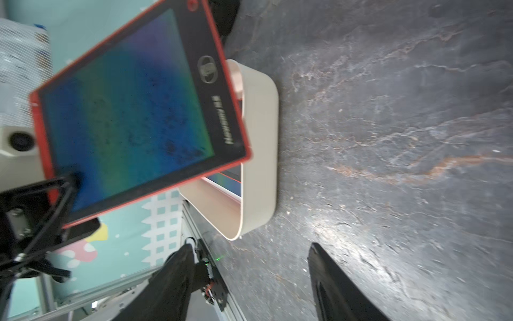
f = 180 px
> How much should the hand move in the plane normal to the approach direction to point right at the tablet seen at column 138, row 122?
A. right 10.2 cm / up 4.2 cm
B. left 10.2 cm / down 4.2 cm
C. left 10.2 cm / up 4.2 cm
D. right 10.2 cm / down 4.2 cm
C
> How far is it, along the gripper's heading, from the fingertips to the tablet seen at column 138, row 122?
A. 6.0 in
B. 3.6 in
B
